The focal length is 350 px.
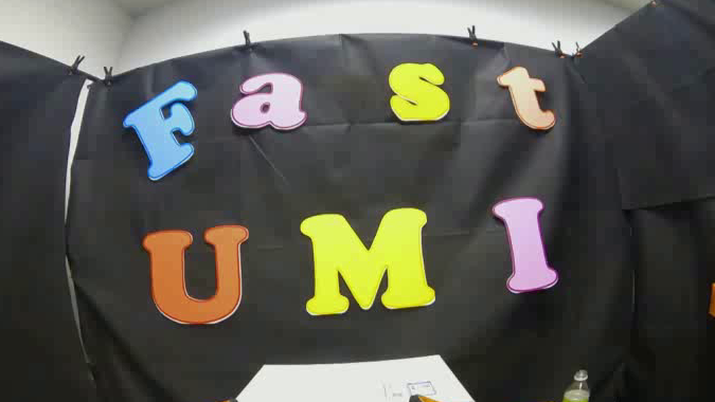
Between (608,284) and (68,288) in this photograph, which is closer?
(68,288)

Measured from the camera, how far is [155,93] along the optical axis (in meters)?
0.93

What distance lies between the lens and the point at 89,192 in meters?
0.78

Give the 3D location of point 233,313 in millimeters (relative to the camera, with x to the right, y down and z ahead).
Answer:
(-320, 324, 785)

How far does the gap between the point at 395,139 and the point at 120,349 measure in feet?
3.42

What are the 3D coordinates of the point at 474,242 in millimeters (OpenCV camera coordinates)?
(317, 119, 873)

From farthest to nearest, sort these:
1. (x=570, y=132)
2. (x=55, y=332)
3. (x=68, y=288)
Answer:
(x=570, y=132)
(x=68, y=288)
(x=55, y=332)

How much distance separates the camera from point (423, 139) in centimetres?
96.2

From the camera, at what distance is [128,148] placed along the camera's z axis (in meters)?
0.87

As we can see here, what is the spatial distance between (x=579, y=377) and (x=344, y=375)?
486 mm

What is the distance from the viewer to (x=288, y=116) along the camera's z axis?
96.0 cm

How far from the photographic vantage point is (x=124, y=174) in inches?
33.02

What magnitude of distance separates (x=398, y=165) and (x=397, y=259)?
296 mm

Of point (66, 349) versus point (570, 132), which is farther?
point (570, 132)

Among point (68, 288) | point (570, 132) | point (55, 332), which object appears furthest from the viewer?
point (570, 132)

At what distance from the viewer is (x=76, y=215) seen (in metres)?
0.74

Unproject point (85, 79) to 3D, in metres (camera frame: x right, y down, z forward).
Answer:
(-0.893, -0.533, 0.811)

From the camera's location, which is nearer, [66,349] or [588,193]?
[66,349]

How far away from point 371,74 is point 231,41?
537 millimetres

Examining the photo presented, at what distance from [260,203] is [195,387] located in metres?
0.61

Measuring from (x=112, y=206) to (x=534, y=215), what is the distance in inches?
47.56

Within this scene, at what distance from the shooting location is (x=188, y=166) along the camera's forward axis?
0.89m

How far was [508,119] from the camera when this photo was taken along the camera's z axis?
0.98m
